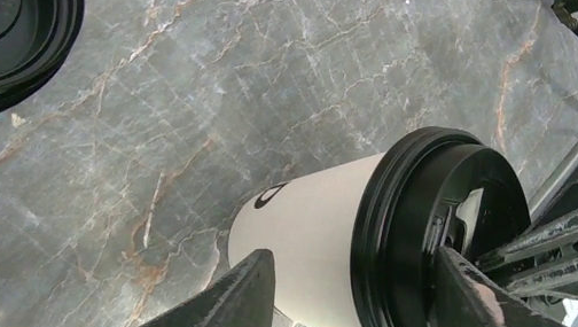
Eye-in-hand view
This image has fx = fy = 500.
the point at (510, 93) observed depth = 0.404 m
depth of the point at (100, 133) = 0.214 m
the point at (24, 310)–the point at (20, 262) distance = 0.018 m
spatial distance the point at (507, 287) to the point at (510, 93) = 0.293 m
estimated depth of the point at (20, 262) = 0.193 m
